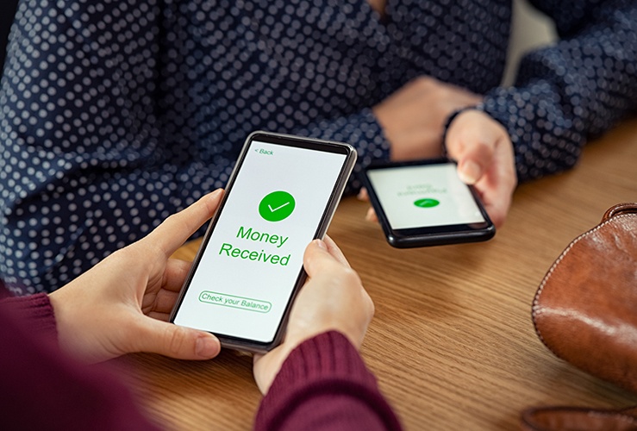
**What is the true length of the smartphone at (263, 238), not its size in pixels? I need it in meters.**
0.152

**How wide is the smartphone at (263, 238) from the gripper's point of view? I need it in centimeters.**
6.8

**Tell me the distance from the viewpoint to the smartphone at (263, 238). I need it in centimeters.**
75.3

